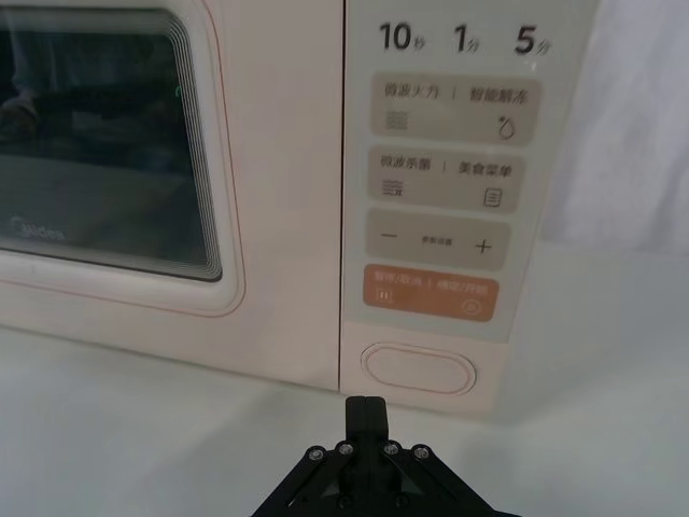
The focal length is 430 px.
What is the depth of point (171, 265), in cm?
22.6
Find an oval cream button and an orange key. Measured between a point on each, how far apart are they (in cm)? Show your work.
Oval cream button: pixel (421, 371), depth ≈ 21.3 cm
Orange key: pixel (431, 293), depth ≈ 18.9 cm
Offset in the image plane ≈ 4.1 cm
Depth offset = 21.3 − 18.9 = 2.4 cm
Total distance = √(offset in the image plane² + depth offset²) = √(4.1² + 2.4²) = 4.8 cm
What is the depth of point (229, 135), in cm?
17.5
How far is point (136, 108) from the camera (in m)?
0.184
